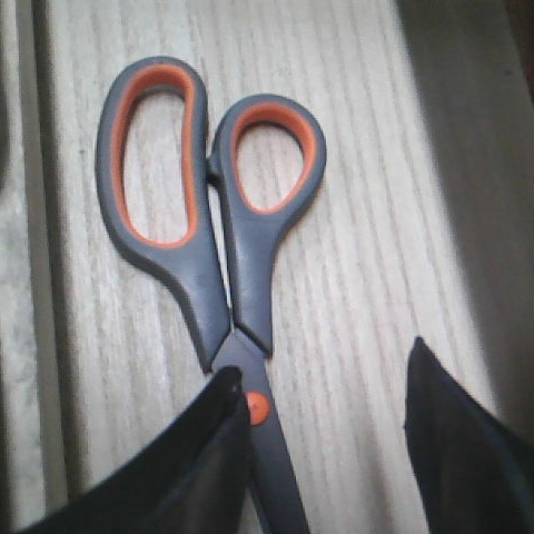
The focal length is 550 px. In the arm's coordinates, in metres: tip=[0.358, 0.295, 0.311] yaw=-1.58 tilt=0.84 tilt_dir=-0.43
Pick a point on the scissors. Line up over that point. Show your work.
Scissors: pixel (228, 336)
Going straight down, the gripper lands at: (254, 427)
Gap right in the picture ≈ -0.009 m
Gap up in the picture ≈ 0.027 m
Picture right, in the arm's axes = (cos(yaw), sin(yaw)) = (cos(-1.58), sin(-1.58)) = (-0.009, -1.000)
Picture up, in the arm's axes = (-sin(yaw), cos(yaw)) = (1.000, -0.009)
Move = gap right * picture right + gap up * picture up = -0.009 * (-0.009, -1.000) + 0.027 * (1.000, -0.009) = (0.027, 0.009) m
New position = tip + move = (0.358, 0.295) + (0.027, 0.009) = (0.385, 0.304) m
Distance to move = sqrt(0.027^2 + 0.009^2) = 0.028 m
Lined up before the move (within 0.02 m)? 0.028 >= 0.02, so no
